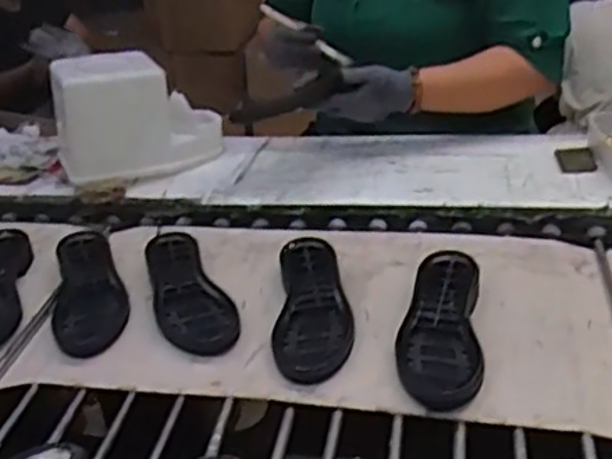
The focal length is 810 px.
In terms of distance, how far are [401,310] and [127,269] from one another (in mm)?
375

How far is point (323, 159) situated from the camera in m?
1.29

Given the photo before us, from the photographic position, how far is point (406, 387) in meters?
0.82

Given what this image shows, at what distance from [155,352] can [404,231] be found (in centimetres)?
39.4

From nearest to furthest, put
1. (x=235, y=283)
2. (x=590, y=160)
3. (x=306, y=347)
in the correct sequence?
(x=306, y=347) < (x=235, y=283) < (x=590, y=160)

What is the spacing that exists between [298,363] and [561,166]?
0.55 metres

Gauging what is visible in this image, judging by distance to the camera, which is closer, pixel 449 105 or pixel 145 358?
pixel 145 358

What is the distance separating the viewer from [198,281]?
101.1 cm

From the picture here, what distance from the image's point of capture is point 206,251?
109.7 centimetres

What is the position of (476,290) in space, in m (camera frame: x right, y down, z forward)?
(0.198, 0.070, 0.941)

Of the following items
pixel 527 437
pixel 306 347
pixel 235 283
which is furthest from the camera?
pixel 235 283

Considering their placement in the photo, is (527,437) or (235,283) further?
(235,283)

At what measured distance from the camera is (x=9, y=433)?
0.83 meters

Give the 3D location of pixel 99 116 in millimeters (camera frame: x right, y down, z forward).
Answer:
(-314, -172, 1225)

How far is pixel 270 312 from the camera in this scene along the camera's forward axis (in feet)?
3.18

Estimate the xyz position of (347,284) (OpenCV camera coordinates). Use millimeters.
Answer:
(51, 68, 1004)

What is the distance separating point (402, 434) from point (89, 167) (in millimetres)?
697

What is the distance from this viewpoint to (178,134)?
129.7 cm

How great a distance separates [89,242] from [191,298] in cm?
22.3

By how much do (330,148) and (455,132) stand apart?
218 millimetres

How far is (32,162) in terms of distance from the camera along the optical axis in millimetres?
1362

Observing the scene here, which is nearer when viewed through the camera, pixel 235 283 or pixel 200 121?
pixel 235 283

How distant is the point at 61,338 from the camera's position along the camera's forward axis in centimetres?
96.7
